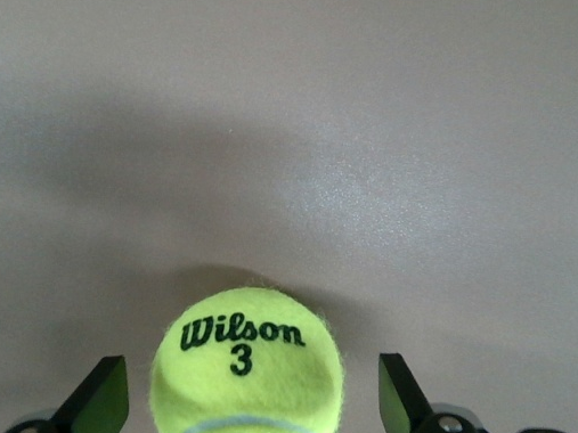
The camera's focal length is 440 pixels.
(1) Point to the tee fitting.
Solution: I can't answer that: there isn't a tee fitting in the photo.
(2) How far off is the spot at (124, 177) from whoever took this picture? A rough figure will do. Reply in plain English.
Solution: I'd say 7 inches.
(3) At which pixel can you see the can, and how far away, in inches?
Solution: This photo doesn't show any can.
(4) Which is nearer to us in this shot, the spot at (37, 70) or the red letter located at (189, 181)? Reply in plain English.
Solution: I can't see the red letter here.
